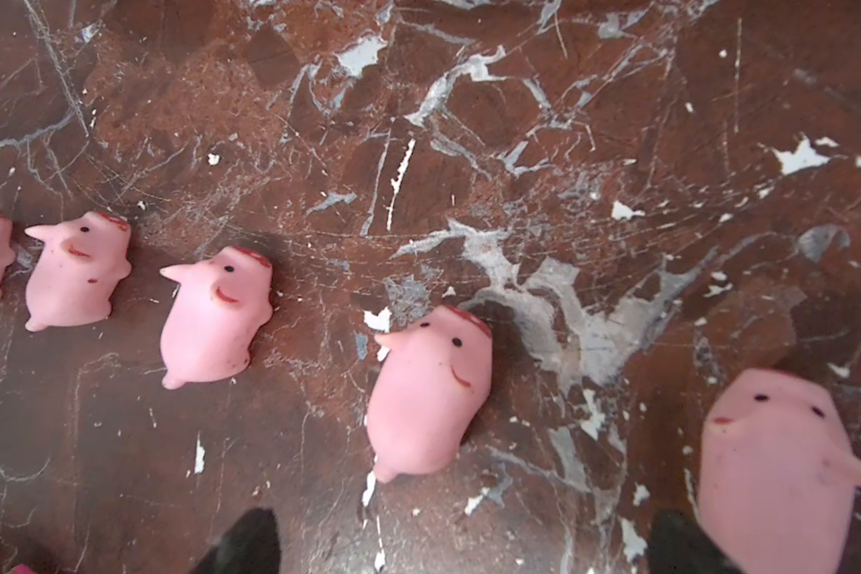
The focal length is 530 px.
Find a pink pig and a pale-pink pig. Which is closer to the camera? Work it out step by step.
Pink pig: at (222, 307), depth: about 17.9 cm
Pale-pink pig: at (80, 270), depth: about 21.4 cm
Compare the depths: 17.9 < 21.4
Closer: pink pig
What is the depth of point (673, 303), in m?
0.15
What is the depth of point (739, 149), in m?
0.16
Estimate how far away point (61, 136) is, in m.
0.27
